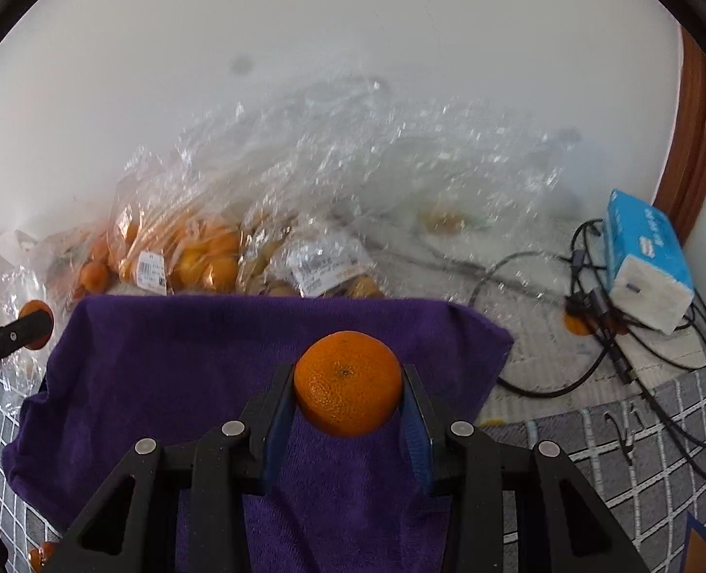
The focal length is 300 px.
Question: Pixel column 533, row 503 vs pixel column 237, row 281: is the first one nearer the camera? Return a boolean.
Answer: true

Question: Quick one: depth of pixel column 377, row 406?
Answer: 0.094 m

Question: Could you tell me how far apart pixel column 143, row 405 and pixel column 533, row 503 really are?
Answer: 0.237 m

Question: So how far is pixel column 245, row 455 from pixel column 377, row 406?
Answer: 0.046 m

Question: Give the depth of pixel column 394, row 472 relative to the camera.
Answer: 0.135 m

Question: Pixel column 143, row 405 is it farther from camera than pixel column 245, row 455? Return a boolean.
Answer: true

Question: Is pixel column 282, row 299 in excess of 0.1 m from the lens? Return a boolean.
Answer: true

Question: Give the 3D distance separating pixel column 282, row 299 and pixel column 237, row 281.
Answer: 0.064 m

